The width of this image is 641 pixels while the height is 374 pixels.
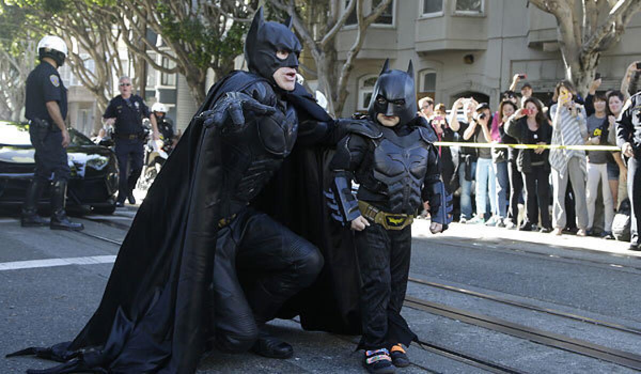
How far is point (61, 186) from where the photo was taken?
31.0 feet

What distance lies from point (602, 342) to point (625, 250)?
4659 millimetres

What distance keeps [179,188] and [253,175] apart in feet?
1.36

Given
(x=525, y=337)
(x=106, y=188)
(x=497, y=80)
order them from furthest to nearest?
(x=497, y=80)
(x=106, y=188)
(x=525, y=337)

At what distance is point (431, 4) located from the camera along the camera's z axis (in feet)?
83.0

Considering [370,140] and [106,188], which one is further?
[106,188]

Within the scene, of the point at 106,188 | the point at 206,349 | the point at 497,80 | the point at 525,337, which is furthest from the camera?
the point at 497,80

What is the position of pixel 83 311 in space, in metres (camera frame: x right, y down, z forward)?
(-1.68, 0.88, 5.32)

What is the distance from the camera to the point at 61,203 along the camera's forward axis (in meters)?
9.46

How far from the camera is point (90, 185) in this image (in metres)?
10.7

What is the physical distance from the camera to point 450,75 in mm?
25391

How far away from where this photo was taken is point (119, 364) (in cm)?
384

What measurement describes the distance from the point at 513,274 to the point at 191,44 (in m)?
19.8

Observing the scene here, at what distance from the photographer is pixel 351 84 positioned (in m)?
28.5

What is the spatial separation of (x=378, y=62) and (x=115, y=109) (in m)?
16.6

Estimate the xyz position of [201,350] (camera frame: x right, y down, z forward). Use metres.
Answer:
(-0.60, 0.82, 3.79)

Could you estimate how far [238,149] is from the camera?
13.4ft

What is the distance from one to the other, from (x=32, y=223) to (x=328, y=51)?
1266cm

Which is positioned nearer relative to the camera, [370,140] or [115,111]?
[370,140]

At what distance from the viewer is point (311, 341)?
187 inches

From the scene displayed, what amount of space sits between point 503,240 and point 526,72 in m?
14.0

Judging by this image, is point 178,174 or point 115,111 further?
point 115,111

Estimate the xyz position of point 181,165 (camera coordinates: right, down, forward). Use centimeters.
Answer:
(-75, -12, 407)
